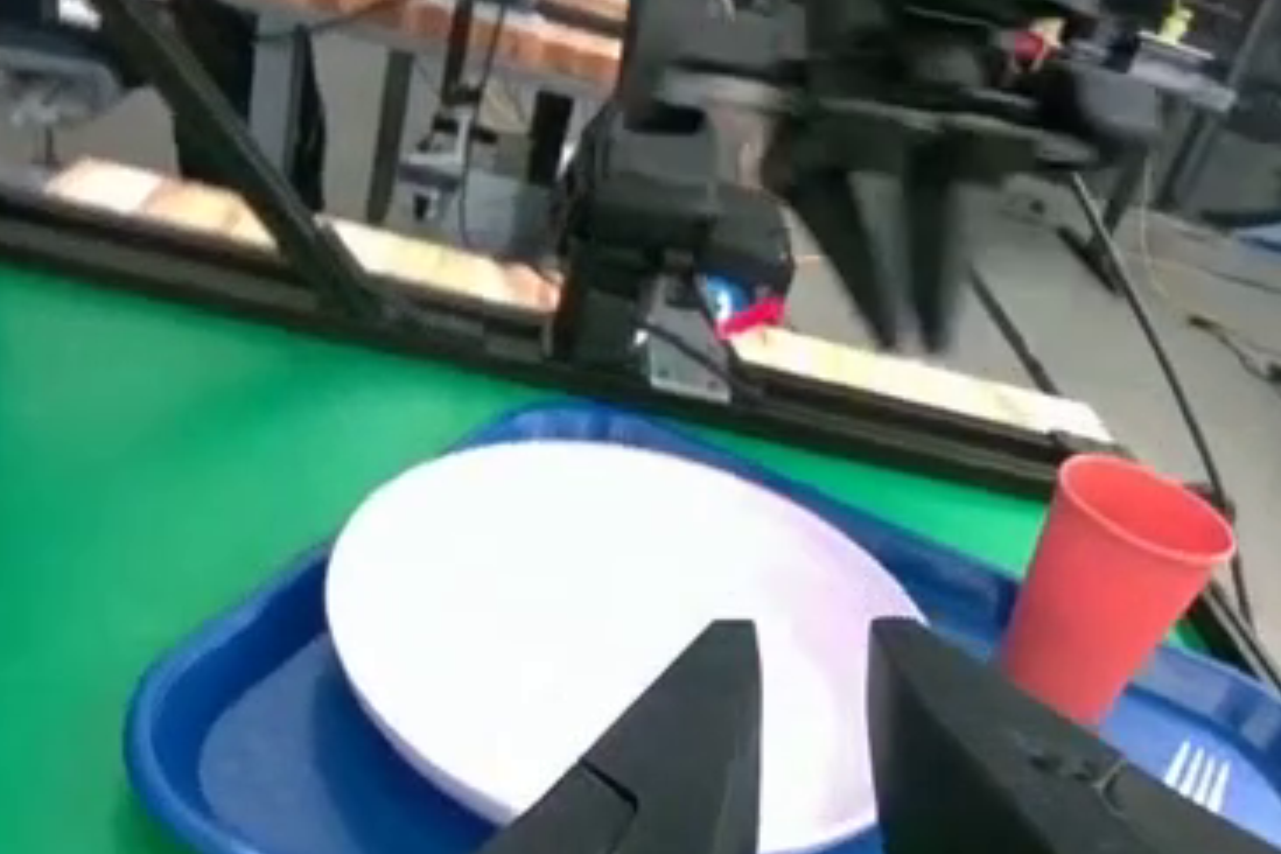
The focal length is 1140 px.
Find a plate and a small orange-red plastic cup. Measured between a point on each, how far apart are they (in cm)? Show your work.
Plate: pixel (544, 558), depth ~ 50.5 cm
Small orange-red plastic cup: pixel (1135, 540), depth ~ 46.8 cm
Difference across the image ~ 24.9 cm
Depth difference = 50.5 - 46.8 = 3.7 cm
Distance = sqrt(difference across the image**2 + depth difference**2) = sqrt(24.9**2 + 3.7**2) = 25.2 cm
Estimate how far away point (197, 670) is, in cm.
38.3
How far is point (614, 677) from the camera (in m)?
0.46
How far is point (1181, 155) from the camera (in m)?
5.03
